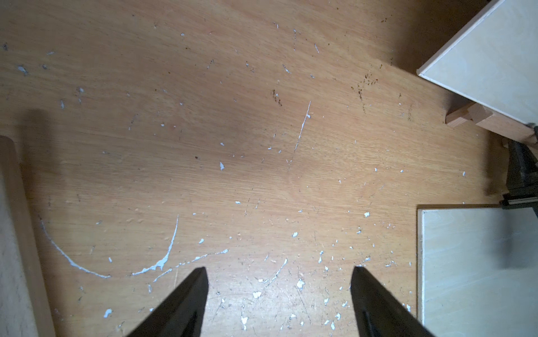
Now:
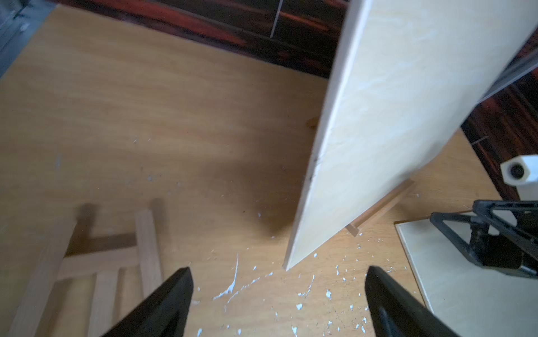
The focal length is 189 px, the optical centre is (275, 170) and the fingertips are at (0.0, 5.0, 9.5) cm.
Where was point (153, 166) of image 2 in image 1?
[29, 47]
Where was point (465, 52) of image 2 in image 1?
out of view
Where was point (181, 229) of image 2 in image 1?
[83, 170]
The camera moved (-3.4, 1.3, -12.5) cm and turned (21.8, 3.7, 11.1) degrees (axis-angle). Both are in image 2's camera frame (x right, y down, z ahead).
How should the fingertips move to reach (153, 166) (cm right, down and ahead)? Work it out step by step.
Same point in image 1: (29, 47)
Lens distortion: small
Corrected for the turn = (29, 47) rotated by (-21.8, -3.7, -11.1) degrees = (13, 172)
Disparity in x = 13 - 153 = -140 px
Pixels from centre = 13 - 275 = -262 px
Depth = (focal length × move right - pixels from centre × move ahead) / disparity = (189 × (-3.4) - (-262) × (-12.5)) / (-140) = (-642.6 - 3275) / (-140) = -3917.6 / (-140) = 28.0 cm
Right of the camera = (x - centre x) × depth / focal length = (153 - 275) × 28.0 / 189 = -18.1 cm
Down from the camera = (y - centre y) × depth / focal length = (166 - 170) × 28.0 / 189 = -0.6 cm
Offset = (right, down, depth) - fingertips = (-18.1, -0.6, 28.0) - (0.0, 5.0, 9.5) = (-18.1, -5.6, 18.5) cm
Would the fingertips close on that exact spot? no
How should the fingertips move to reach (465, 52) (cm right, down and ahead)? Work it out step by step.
Same point in image 1: out of view, so can't triangulate
Estimated depth ≈ 17.2 cm
Right of the camera ≈ 17.3 cm
Down from the camera ≈ -10.2 cm
Offset = (right, down, depth) - fingertips = (17.3, -10.2, 17.2) - (0.0, 5.0, 9.5) = (17.3, -15.2, 7.7) cm
Would the fingertips close on that exact spot? no
